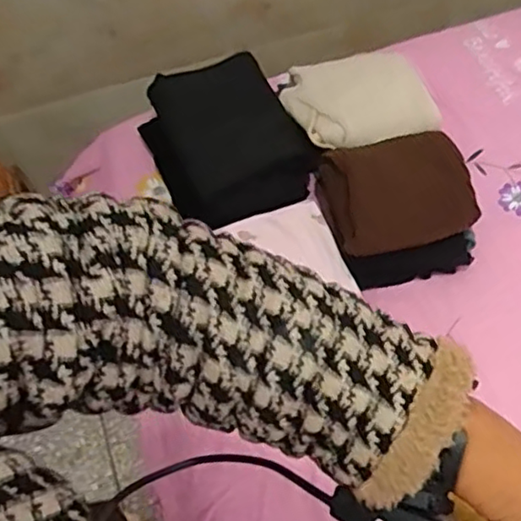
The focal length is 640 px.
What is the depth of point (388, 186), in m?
0.903
